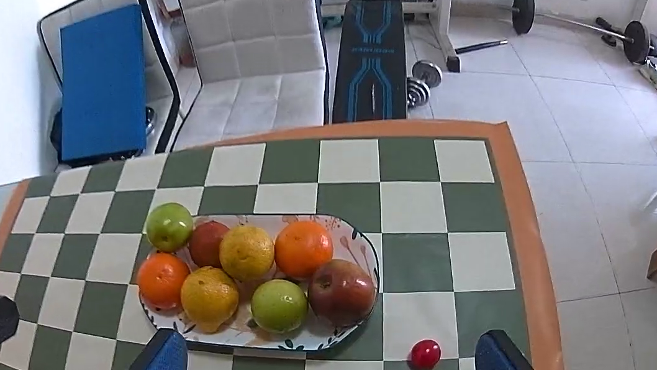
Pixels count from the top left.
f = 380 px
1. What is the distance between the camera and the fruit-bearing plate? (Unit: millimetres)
About 391 millimetres from the camera.
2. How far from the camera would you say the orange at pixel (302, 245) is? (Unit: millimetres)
It's about 391 millimetres away.
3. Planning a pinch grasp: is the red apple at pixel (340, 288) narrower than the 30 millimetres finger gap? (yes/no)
no
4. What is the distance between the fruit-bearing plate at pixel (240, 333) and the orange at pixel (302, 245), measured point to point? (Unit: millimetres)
roughly 116 millimetres
